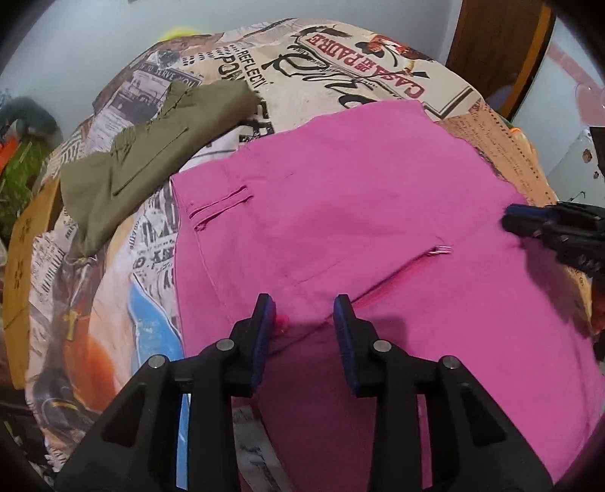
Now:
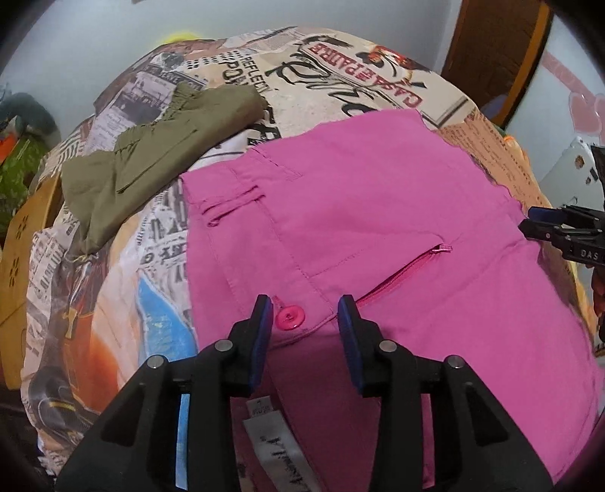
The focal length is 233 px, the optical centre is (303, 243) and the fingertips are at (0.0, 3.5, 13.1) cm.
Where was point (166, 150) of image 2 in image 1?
[159, 150]
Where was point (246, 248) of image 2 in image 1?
[235, 251]
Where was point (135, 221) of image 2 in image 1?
[129, 224]
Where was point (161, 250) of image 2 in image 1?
[152, 254]
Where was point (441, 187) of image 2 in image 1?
[443, 185]
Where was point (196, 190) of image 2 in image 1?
[185, 192]
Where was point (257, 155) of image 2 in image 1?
[248, 153]
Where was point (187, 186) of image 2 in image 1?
[176, 188]
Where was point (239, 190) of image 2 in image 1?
[228, 191]
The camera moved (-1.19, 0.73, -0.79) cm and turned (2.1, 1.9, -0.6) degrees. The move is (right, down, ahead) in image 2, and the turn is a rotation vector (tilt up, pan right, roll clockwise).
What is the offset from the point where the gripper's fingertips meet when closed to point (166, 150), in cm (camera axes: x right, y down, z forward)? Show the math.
Same point in image 1: (159, 150)
Lens distortion: too large to triangulate
Depth by eye: about 20.7 cm
Right of the camera: about -14.9 cm
Down from the camera: about -10.1 cm
From the fingertips = (right, down, depth) - fingertips = (-14.9, -10.1, 20.7) - (0.0, 3.5, 13.1) = (-14.9, -13.6, 7.6) cm
Between the fingers? no
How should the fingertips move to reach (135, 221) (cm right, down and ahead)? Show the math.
Same point in image 1: (129, 224)
Lens distortion: too large to triangulate
Depth by eye: about 19.6 cm
Right of the camera: about -17.6 cm
Down from the camera: about -2.3 cm
From the fingertips = (right, down, depth) - fingertips = (-17.6, -2.3, 19.6) - (0.0, 3.5, 13.1) = (-17.6, -5.8, 6.5) cm
Between the fingers? no
